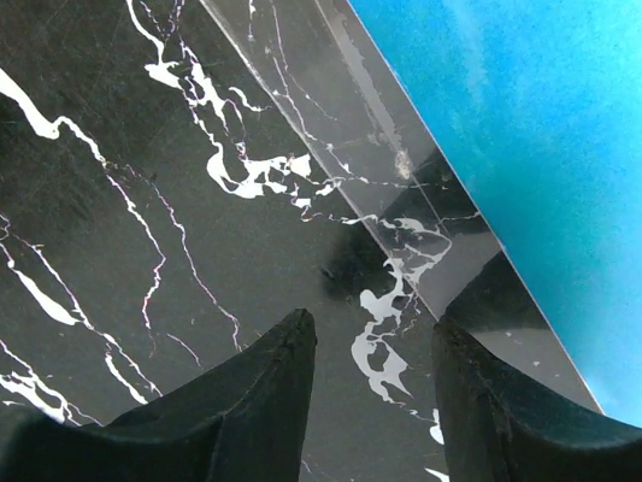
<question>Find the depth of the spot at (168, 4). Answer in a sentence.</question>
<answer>The distance from the camera to the spot at (168, 4) comes out to 133 millimeters.</answer>
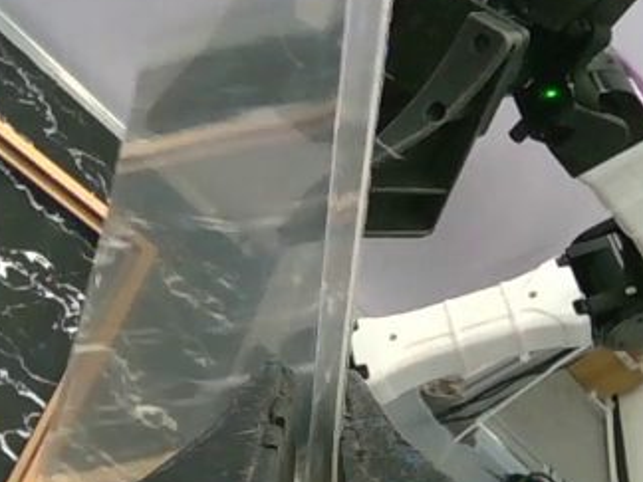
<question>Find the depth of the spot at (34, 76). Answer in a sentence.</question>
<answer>The distance from the camera to the spot at (34, 76) comes out to 868 millimeters.</answer>
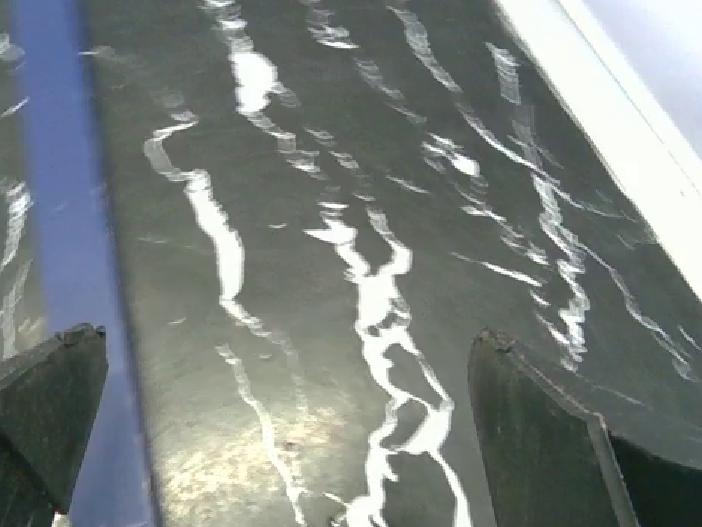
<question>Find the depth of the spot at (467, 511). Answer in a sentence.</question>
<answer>The distance from the camera to the spot at (467, 511) comes out to 191 millimeters.</answer>
